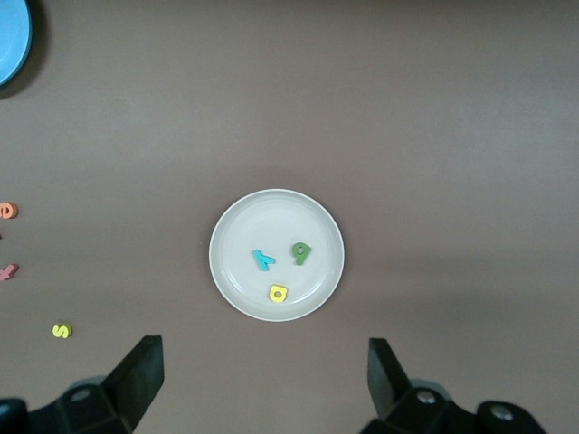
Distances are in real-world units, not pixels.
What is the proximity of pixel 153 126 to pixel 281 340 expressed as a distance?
38.4 cm

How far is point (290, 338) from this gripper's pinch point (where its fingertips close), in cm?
41.2

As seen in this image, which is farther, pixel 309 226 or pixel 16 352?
pixel 16 352

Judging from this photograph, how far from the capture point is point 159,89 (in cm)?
51.2

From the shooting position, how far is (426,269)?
537 mm

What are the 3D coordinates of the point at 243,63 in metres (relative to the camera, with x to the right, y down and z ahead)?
(-0.070, -0.225, 0.507)

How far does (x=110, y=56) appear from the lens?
0.508 metres

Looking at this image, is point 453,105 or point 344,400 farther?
point 344,400

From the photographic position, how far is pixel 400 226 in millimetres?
530

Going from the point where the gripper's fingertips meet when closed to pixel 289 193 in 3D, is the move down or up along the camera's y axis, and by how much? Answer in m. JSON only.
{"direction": "up", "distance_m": 0.095}

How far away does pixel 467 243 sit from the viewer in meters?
0.532

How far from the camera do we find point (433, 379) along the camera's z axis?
1.827 feet

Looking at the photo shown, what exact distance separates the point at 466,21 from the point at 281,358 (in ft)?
1.887

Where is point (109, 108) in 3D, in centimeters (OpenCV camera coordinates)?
(-27.0, -16.4, 51.7)

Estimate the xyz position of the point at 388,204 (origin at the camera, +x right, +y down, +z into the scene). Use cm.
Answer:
(14.6, -2.1, 52.7)

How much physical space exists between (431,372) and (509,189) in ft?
1.020

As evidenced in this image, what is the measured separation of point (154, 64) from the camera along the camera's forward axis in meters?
0.509

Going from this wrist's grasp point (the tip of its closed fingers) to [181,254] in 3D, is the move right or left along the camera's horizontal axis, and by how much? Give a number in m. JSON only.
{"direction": "left", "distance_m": 0.160}

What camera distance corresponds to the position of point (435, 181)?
0.522 meters

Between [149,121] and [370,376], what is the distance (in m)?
0.493

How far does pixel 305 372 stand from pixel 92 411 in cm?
50.6

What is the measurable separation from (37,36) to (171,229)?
339 millimetres

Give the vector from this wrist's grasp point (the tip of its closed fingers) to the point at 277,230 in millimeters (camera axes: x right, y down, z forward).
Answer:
(-11, -42, 364)

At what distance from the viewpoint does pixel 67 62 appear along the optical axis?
510 millimetres
